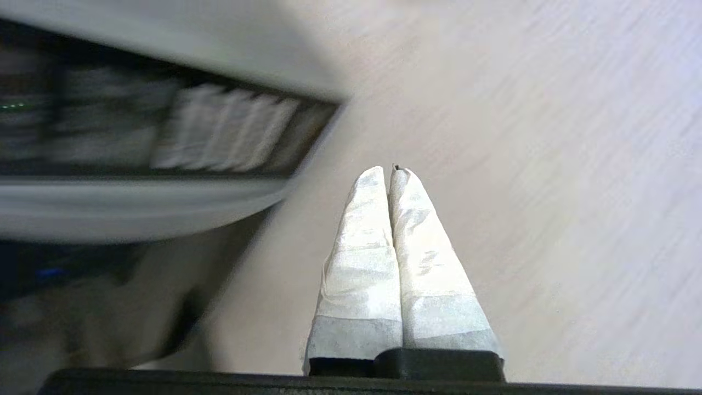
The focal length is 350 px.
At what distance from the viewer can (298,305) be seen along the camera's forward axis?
37.9 centimetres

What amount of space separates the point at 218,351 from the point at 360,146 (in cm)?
40.2

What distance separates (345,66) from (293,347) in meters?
0.300

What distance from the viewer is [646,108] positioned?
0.597ft

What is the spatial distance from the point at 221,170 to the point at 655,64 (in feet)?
0.893

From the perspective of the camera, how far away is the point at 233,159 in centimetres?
26.6

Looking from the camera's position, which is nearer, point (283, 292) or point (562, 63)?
point (562, 63)

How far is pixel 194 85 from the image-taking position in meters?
0.213

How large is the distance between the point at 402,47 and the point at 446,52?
0.118 feet

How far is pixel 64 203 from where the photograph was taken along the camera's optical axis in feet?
0.628

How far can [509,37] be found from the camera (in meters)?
0.216

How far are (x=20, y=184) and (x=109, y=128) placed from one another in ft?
0.173

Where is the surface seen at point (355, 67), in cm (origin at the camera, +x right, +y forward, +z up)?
(0.2, 29.0, 10.9)

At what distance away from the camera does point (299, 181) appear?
0.353m

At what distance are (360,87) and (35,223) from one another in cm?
23.0

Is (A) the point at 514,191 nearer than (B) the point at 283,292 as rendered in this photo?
Yes

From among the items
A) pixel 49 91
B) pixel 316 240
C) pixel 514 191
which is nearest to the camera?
pixel 49 91

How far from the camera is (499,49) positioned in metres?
0.221

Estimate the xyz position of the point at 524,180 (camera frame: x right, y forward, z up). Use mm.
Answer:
(110, 226, 12)

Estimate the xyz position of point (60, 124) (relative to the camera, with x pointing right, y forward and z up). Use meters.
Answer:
(-0.144, 0.173, 0.037)

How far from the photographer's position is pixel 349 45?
292mm

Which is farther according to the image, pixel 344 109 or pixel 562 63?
pixel 344 109

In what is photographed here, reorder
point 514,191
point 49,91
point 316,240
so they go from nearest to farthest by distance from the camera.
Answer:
1. point 49,91
2. point 514,191
3. point 316,240
